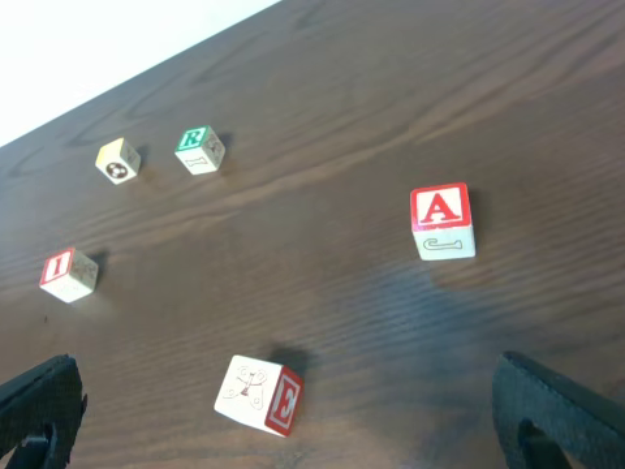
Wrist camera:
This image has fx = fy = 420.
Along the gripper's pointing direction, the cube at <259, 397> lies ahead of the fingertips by 82 mm.
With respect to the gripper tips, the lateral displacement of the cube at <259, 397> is 10 mm to the left.
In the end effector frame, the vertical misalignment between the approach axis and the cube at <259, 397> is 88 mm down.
